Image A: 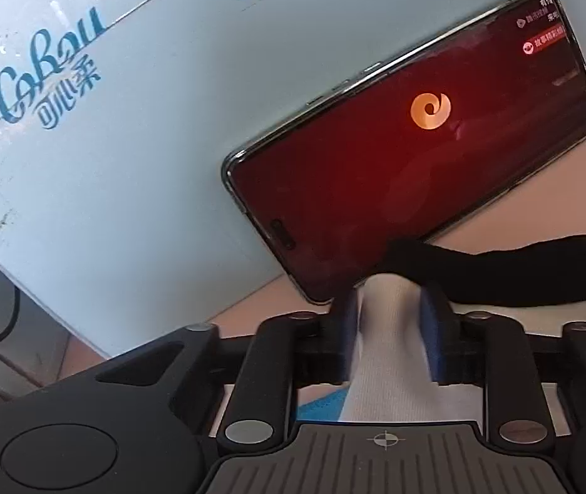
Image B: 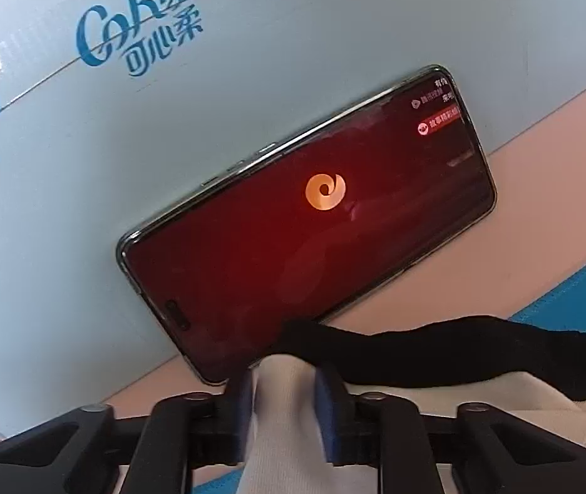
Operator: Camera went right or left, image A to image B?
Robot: right
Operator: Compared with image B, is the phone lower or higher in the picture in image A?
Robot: higher
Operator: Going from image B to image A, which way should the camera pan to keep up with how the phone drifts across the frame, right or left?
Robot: right
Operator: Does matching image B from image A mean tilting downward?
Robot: no
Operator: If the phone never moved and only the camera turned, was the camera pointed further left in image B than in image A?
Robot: no
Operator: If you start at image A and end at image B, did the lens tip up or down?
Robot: up
